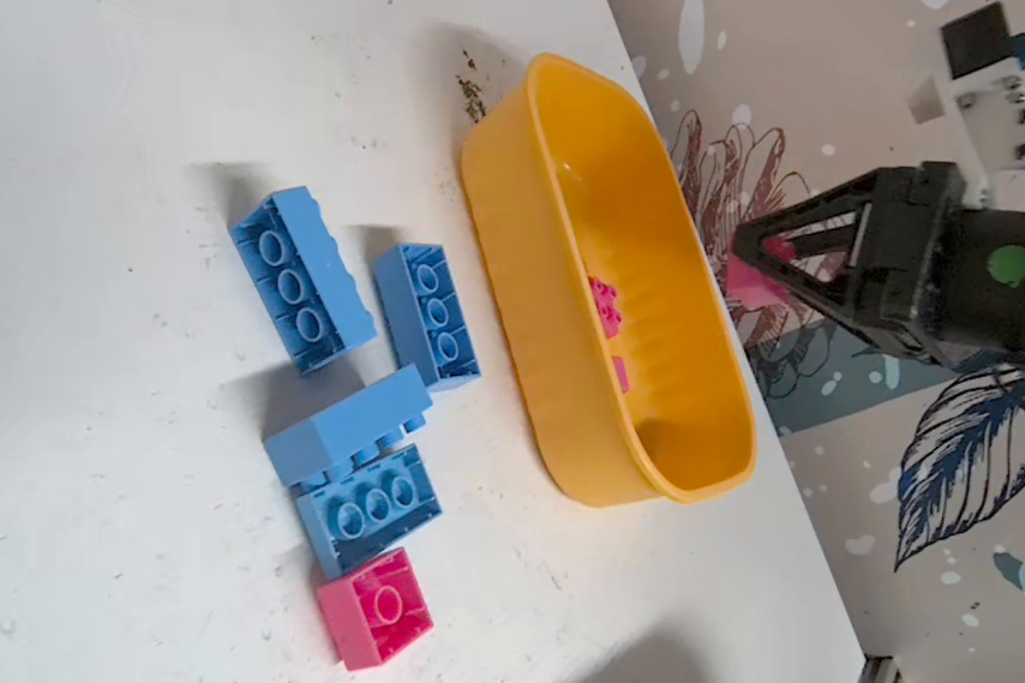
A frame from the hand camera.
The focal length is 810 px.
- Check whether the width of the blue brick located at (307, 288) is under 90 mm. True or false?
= true
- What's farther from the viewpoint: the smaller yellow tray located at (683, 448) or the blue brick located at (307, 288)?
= smaller yellow tray
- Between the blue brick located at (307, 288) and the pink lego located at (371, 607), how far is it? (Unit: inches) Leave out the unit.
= 4.6
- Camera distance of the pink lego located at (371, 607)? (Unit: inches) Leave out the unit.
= 11.4
